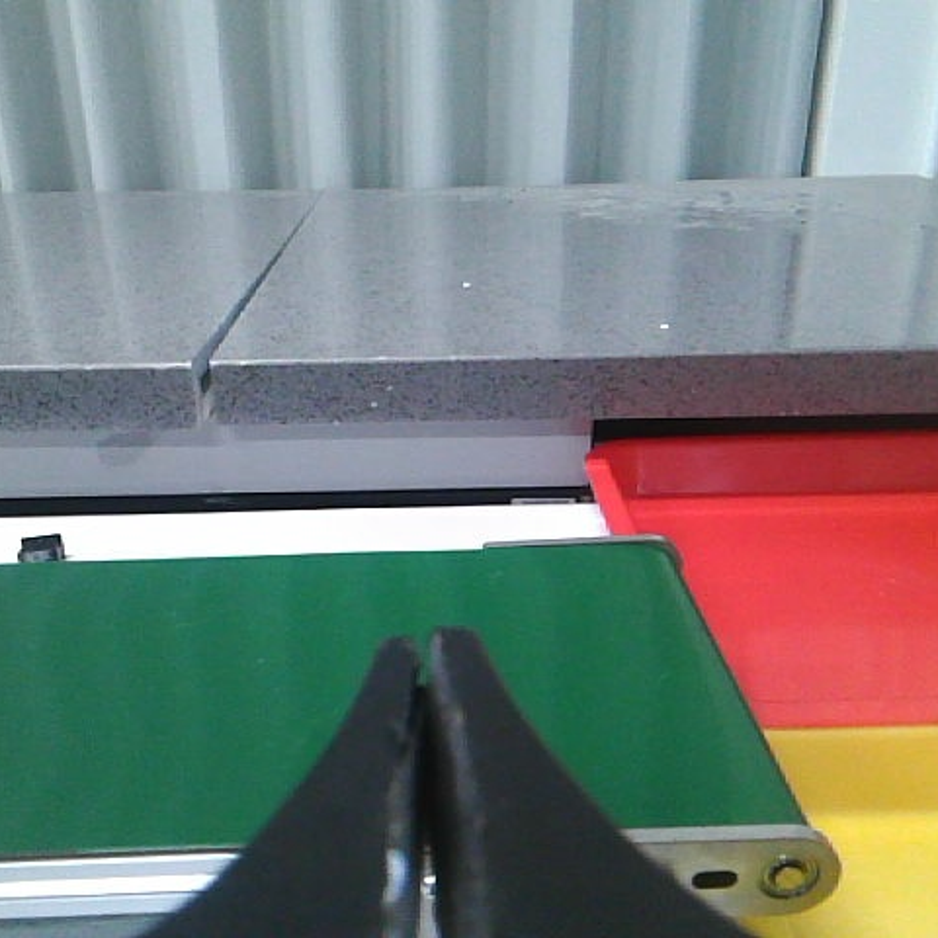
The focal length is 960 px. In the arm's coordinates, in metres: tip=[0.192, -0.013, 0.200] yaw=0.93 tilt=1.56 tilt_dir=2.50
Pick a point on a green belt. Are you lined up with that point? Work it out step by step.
Green belt: pixel (194, 684)
Going straight down, the gripper lands: below the image
Gap right in the image ≈ -0.080 m
Gap up in the image ≈ 0.167 m
Image right, in the arm's axes = (cos(yaw), sin(yaw)) = (cos(0.93), sin(0.93)) = (0.598, 0.802)
Image up, in the arm's axes = (-sin(yaw), cos(yaw)) = (-0.802, 0.598)
Move = gap right × image right + gap up × image up = -0.080 × (0.598, 0.802) + 0.167 × (-0.802, 0.598) = (-0.182, 0.036) m
Goal = tip + move = (0.192, -0.013) + (-0.182, 0.036) = (0.010, 0.023) m
Length of the move = √((-0.182)² + 0.036²) = 0.186 m
Lined up (within 0.02 m)? 0.186 ≥ 0.02, so no
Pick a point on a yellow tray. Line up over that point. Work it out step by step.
Yellow tray: pixel (935, 823)
Going straight down, the gripper lands: below the image
Gap right in the image ≈ 0.170 m
Gap up in the image ≈ 0.170 m
Image right, in the arm's axes = (cos(yaw), sin(yaw)) = (cos(0.93), sin(0.93)) = (0.598, 0.802)
Image up, in the arm's axes = (-sin(yaw), cos(yaw)) = (-0.802, 0.598)
Move = gap right × image right + gap up × image up = 0.170 × (0.598, 0.802) + 0.170 × (-0.802, 0.598) = (-0.035, 0.238) m
Goal = tip + move = (0.192, -0.013) + (-0.035, 0.238) = (0.157, 0.225) m
Length of the move = √((-0.035)² + 0.238²) = 0.241 m
Lined up already (within 0.02 m)? 0.241 ≥ 0.02, so no
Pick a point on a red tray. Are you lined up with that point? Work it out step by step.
Red tray: pixel (856, 567)
Going straight down, the gripper lands: below the image
Gap right in the image ≈ 0.213 m
Gap up in the image ≈ 0.341 m
Image right, in the arm's axes = (cos(yaw), sin(yaw)) = (cos(0.93), sin(0.93)) = (0.598, 0.802)
Image up, in the arm's axes = (-sin(yaw), cos(yaw)) = (-0.802, 0.598)
Move = gap right × image right + gap up × image up = 0.213 × (0.598, 0.802) + 0.341 × (-0.802, 0.598) = (-0.146, 0.375) m
Goal = tip + move = (0.192, -0.013) + (-0.146, 0.375) = (0.046, 0.362) m
Length of the move = √((-0.146)² + 0.375²) = 0.402 m
Lined up (within 0.02 m)? 0.402 ≥ 0.02, so no
